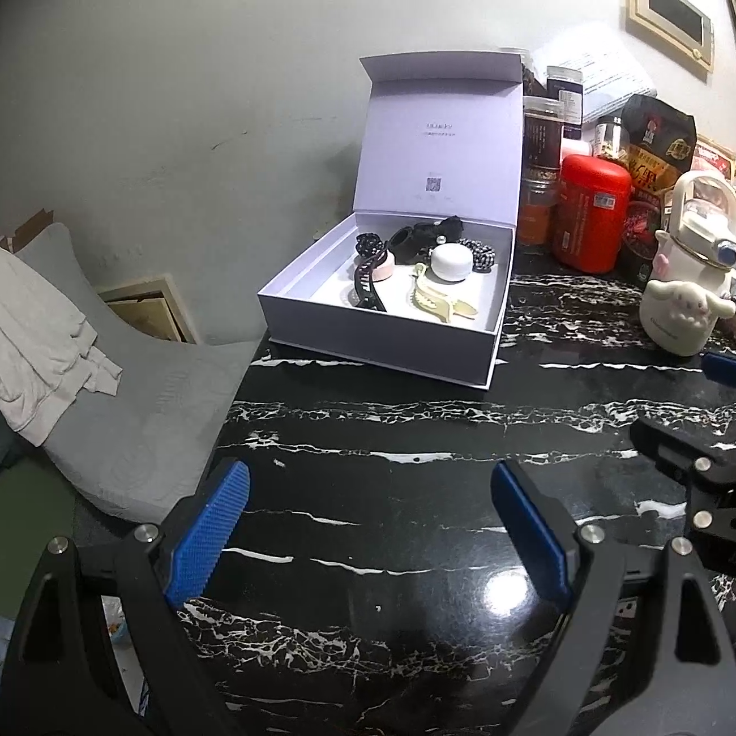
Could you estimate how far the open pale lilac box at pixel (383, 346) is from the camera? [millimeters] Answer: about 301 millimeters
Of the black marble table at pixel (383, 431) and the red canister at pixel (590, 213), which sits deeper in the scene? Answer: the red canister
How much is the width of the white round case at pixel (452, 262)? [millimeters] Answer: about 51 millimeters
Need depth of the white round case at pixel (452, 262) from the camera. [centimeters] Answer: about 38.4 centimeters
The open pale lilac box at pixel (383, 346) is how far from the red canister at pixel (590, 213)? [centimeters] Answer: about 32.5 centimeters
